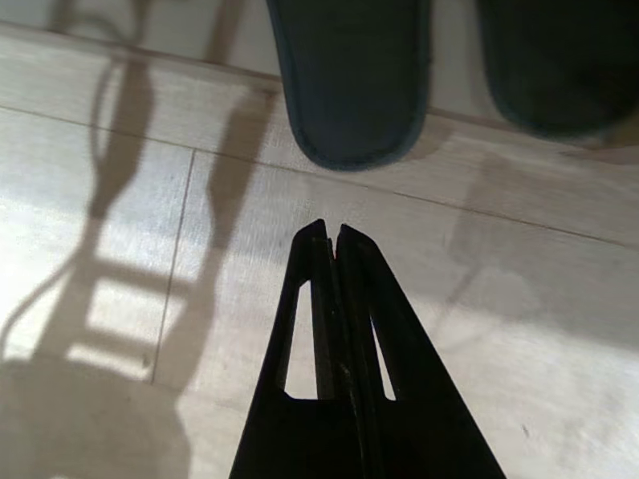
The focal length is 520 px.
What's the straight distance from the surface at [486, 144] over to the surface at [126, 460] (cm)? 39.2
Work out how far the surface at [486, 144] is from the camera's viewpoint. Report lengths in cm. 38.3
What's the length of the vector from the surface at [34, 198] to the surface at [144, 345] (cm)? 15.0
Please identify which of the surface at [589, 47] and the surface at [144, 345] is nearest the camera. surface at [589, 47]
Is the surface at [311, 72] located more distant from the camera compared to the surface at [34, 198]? Nope.
